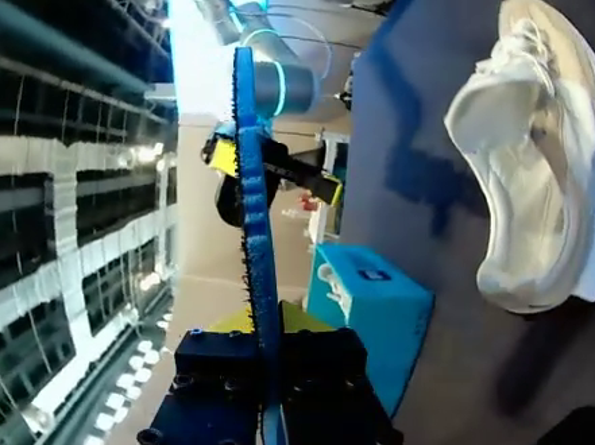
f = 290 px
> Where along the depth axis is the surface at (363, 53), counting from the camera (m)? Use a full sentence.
The image puts the surface at (363, 53) at a depth of 0.84 m.
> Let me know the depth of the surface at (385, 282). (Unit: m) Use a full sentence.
The camera is separated from the surface at (385, 282) by 0.46 m.
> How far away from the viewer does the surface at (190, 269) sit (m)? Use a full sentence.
Along the camera's viewing axis, the surface at (190, 269) is 2.70 m out.
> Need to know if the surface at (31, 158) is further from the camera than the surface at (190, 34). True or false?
True
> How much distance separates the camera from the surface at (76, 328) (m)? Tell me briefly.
The surface at (76, 328) is at a depth of 3.98 m.
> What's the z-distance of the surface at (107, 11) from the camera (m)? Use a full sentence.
The distance from the camera to the surface at (107, 11) comes out to 3.47 m.
